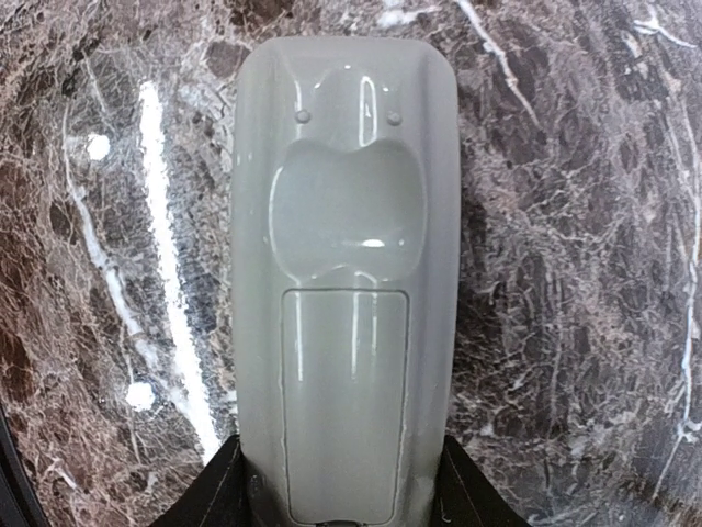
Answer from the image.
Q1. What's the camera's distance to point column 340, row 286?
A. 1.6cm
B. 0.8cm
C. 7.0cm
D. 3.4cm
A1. C. 7.0cm

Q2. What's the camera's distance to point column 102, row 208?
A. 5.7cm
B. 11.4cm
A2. B. 11.4cm

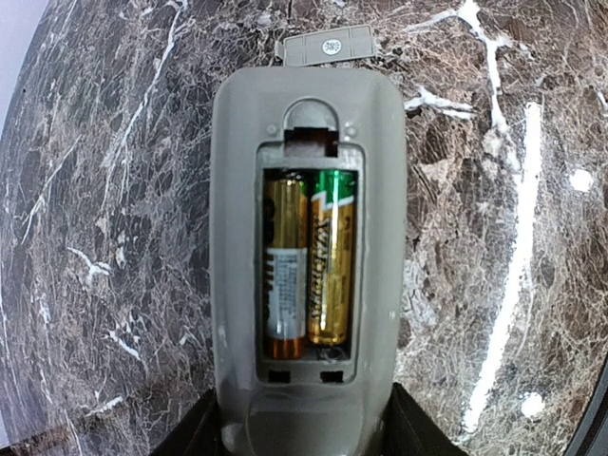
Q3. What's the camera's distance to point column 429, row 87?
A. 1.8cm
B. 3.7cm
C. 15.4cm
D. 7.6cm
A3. C. 15.4cm

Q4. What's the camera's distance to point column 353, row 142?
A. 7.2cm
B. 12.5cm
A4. A. 7.2cm

